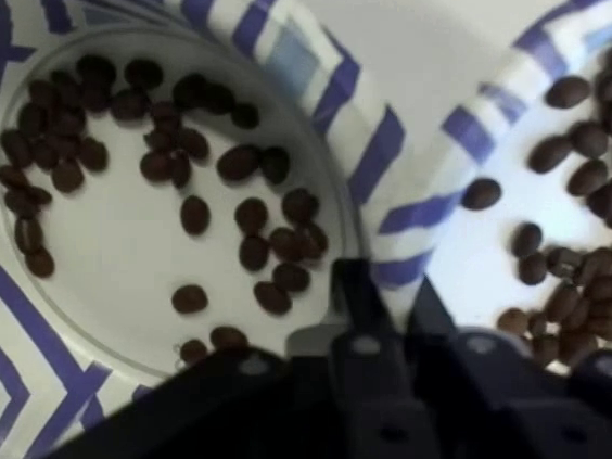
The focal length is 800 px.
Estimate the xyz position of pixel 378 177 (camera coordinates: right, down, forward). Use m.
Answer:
(0.013, -0.010, 0.148)

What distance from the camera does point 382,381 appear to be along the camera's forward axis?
0.119 meters

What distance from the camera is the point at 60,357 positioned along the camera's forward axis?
8.45 inches

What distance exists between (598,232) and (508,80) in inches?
3.52

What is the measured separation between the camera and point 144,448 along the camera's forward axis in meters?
0.099

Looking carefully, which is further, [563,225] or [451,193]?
[563,225]

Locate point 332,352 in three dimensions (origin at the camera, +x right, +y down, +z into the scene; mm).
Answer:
(4, 20, 128)

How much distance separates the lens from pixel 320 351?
141 millimetres

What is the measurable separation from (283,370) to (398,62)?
0.151 m

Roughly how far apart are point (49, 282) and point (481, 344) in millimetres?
134

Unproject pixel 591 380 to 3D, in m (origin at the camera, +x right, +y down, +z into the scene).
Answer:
(0.042, 0.022, 0.123)

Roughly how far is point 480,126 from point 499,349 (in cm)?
3.7

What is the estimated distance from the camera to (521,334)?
215mm

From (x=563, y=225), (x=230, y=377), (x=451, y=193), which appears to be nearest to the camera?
(x=230, y=377)

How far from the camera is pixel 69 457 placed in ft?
0.318

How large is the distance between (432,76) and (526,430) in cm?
16.7

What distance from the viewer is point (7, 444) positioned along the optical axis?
20.2 cm

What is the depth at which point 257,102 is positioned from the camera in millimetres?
195

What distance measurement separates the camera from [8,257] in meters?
0.214

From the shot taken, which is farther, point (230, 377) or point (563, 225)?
point (563, 225)

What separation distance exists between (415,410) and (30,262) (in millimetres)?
145

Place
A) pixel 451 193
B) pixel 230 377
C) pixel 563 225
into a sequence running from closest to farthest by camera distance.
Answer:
1. pixel 230 377
2. pixel 451 193
3. pixel 563 225
